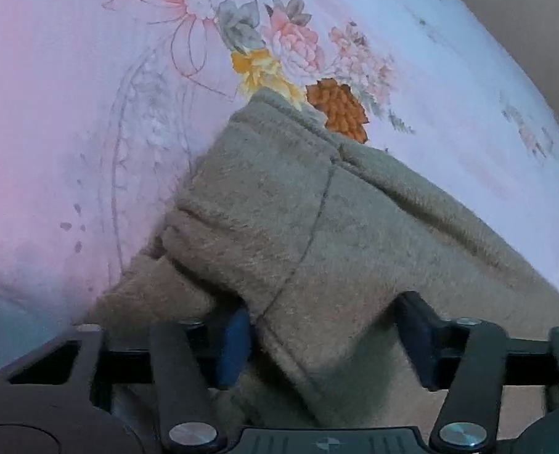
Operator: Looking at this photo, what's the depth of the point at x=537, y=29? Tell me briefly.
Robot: About 1365 mm from the camera.
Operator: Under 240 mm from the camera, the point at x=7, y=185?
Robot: yes
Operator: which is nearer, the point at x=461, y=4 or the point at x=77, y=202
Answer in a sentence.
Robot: The point at x=77, y=202 sits closer.
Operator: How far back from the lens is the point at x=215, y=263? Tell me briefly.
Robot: Somewhere near 136 mm.
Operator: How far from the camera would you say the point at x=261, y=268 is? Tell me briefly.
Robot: Estimated at 138 mm.
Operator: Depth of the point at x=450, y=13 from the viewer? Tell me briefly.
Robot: Close to 783 mm.
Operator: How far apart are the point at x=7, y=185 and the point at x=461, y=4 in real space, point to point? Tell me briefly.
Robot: Roughly 1126 mm in a straight line.
